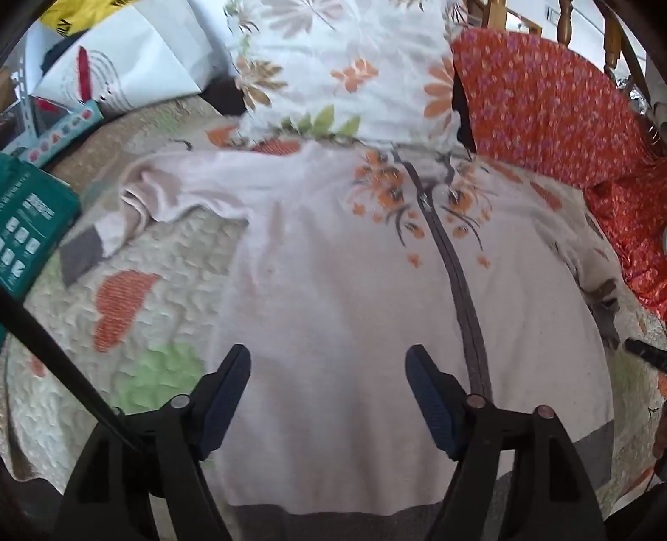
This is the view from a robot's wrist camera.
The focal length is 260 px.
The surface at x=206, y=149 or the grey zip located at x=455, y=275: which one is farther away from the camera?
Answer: The surface at x=206, y=149
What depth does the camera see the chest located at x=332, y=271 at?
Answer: 24.3 cm
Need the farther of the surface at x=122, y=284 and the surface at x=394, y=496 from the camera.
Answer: The surface at x=122, y=284
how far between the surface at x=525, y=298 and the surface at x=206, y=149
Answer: 50.2 cm
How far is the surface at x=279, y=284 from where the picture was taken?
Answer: 22.7 cm
